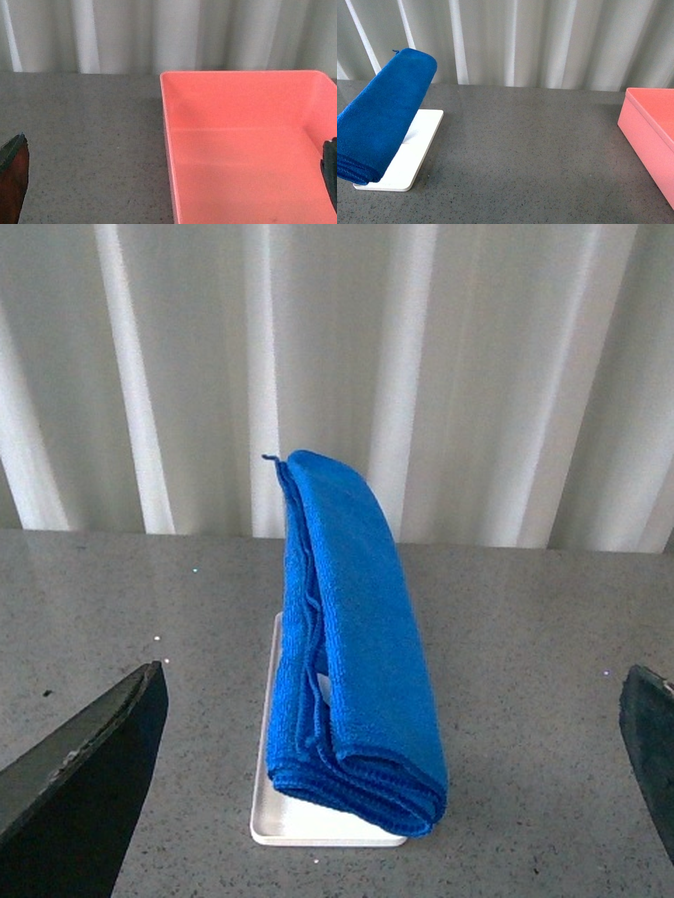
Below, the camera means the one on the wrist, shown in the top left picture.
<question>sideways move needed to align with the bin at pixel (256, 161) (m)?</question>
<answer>0.153 to the right</answer>
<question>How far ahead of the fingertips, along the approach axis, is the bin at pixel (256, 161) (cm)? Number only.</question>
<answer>28.6</answer>
